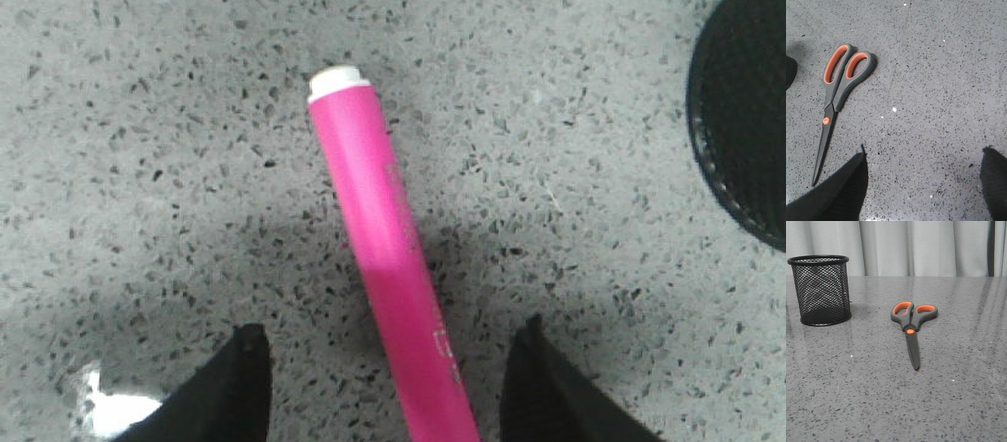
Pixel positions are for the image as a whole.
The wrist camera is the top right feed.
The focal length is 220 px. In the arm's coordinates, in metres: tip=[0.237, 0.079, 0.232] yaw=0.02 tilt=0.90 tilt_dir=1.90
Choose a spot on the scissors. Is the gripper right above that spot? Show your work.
Scissors: at (837, 96)
Spot straight below the gripper: (972, 191)
Error right in the image ≈ -0.162 m
Error up in the image ≈ 0.129 m
Image right, in the arm's axes = (cos(yaw), sin(yaw)) = (cos(0.02), sin(0.02)) = (1.000, 0.020)
Image up, in the arm's axes = (-sin(yaw), cos(yaw)) = (-0.020, 1.000)
Move = error right · image right + error up · image up = -0.162 · (1.000, 0.020) + 0.129 · (-0.020, 1.000) = (-0.165, 0.126) m
Goal = tip + move = (0.237, 0.079) + (-0.165, 0.126) = (0.072, 0.205) m
Distance to move = √((-0.165)² + 0.126²) = 0.208 m
Lined up (within 0.02 m)? 0.208 ≥ 0.02, so no
